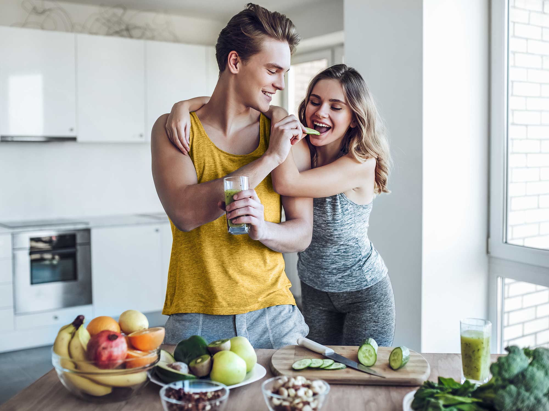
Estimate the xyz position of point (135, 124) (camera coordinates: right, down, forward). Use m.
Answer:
(-1.29, -0.75, 4.65)

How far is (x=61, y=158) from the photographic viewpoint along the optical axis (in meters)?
4.66

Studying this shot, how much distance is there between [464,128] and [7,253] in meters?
3.42

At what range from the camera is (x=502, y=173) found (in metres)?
2.89

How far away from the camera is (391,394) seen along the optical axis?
43.4 inches

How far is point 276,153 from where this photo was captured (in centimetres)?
150

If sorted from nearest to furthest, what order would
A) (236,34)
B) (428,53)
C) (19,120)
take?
(236,34) → (428,53) → (19,120)

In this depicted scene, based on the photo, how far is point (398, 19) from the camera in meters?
2.89

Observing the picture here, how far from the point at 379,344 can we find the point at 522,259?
121 cm

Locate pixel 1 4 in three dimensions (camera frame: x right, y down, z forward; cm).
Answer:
(-235, -173, 429)

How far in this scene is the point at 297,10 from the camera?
4.92 metres

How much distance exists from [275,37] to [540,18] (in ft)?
6.14

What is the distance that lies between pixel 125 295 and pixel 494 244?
3031 millimetres

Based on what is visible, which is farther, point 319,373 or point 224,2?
point 224,2

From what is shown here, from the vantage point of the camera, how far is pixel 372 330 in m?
2.02

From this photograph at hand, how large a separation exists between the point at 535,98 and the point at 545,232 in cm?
73

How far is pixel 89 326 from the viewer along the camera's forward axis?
1065mm

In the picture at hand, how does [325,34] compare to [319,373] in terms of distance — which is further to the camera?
[325,34]

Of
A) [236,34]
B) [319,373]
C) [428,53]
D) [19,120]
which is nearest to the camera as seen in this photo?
[319,373]

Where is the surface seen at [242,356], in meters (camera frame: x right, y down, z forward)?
(-0.07, 0.34, 1.14)

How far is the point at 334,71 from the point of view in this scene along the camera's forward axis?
1.97 m

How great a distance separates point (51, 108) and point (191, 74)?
136cm

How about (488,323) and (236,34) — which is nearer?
(488,323)
